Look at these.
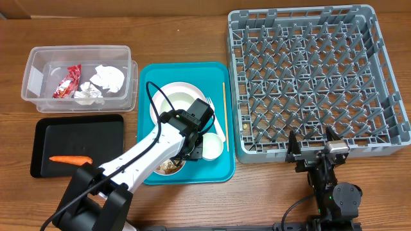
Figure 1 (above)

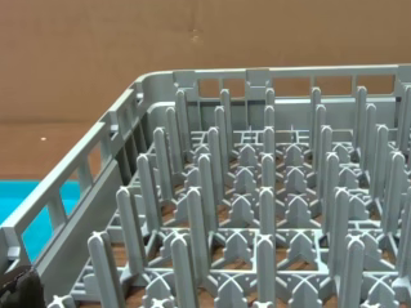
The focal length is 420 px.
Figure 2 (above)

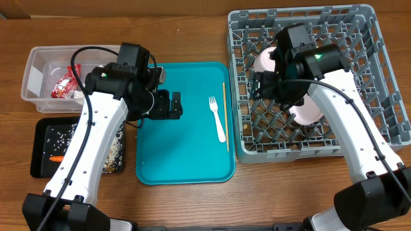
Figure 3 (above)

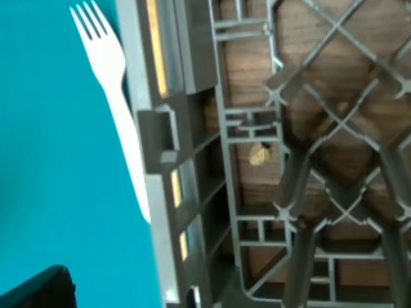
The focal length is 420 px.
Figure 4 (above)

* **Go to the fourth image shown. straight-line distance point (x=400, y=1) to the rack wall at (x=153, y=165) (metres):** 0.16
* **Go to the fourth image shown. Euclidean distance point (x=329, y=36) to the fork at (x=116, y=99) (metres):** 0.15
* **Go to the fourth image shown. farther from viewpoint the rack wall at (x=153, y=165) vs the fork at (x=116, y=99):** fork
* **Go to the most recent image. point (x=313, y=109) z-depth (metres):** 0.25
